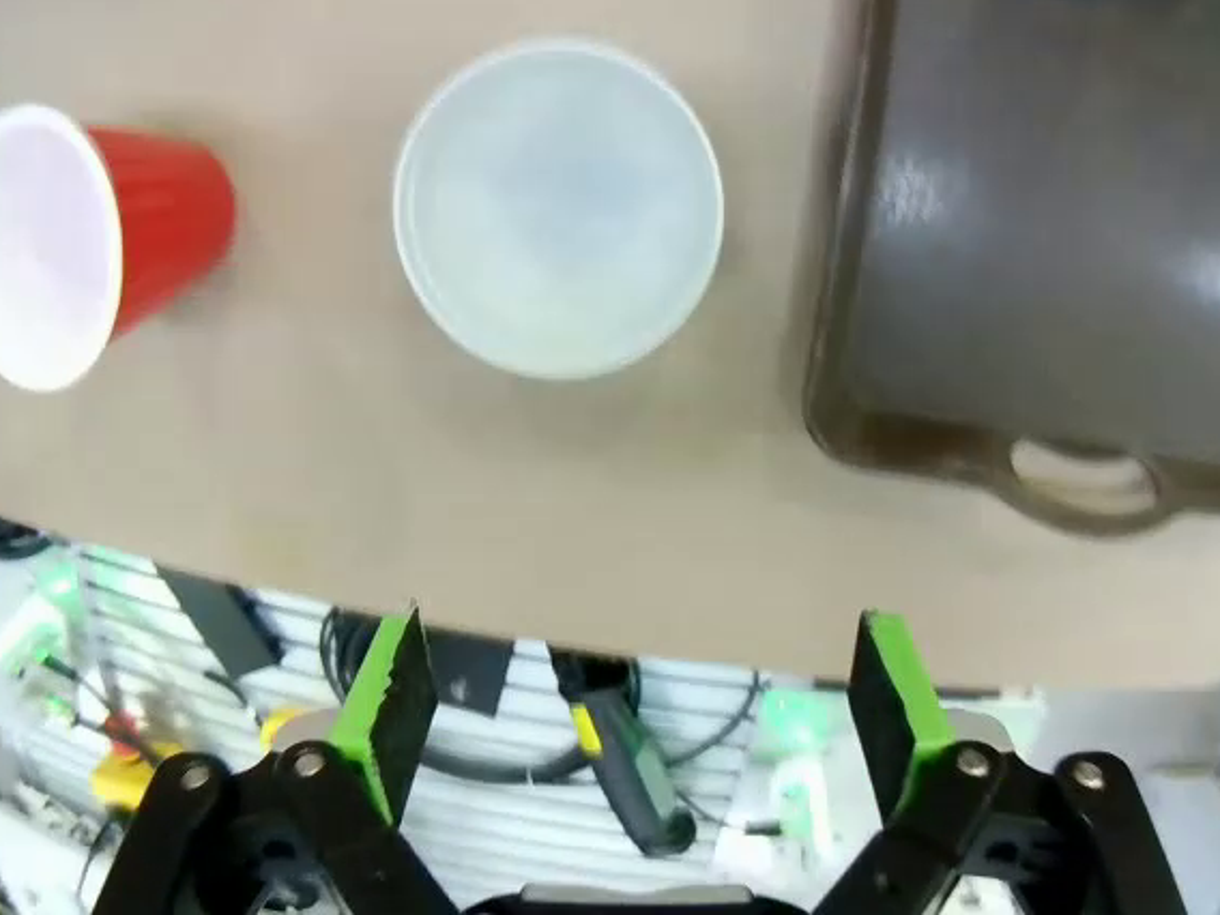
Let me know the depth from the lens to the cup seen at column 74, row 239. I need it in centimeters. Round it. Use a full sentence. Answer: Seen from the camera, the cup seen at column 74, row 239 lies at a depth of 21 centimeters.
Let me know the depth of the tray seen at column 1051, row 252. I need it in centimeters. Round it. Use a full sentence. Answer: Seen from the camera, the tray seen at column 1051, row 252 lies at a depth of 29 centimeters.
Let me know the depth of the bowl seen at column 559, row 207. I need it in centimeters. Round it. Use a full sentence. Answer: Seen from the camera, the bowl seen at column 559, row 207 lies at a depth of 30 centimeters.
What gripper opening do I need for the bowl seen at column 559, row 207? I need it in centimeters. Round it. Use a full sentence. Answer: For the bowl seen at column 559, row 207, the width is 11 centimeters.
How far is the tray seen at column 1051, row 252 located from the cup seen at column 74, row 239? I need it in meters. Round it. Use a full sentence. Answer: As the crow flies, the tray seen at column 1051, row 252 to the cup seen at column 74, row 239 is 0.37 meters.
